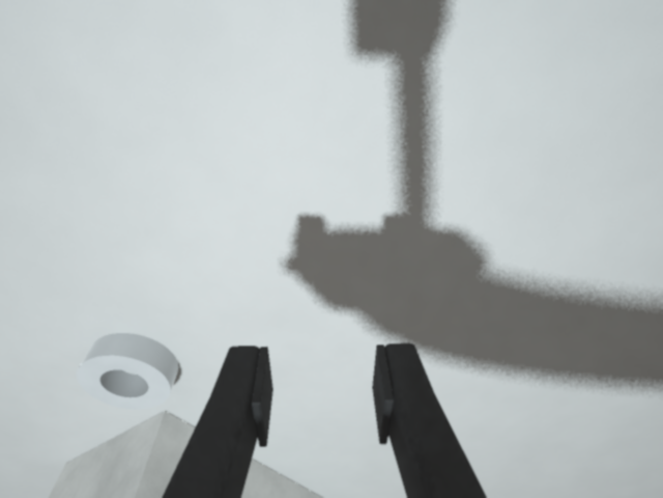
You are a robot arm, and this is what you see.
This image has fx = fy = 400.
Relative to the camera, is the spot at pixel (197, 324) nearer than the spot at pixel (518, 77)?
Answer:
Nope.
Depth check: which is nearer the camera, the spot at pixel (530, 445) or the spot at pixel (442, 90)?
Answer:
The spot at pixel (442, 90) sits closer.
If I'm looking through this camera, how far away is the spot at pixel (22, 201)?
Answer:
Estimated at 0.210 m.
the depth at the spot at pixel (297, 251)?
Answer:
Roughly 0.232 m from the viewpoint.
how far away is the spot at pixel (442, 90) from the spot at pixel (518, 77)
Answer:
I get 0.033 m.
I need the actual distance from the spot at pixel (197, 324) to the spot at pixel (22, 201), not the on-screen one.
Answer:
0.120 m
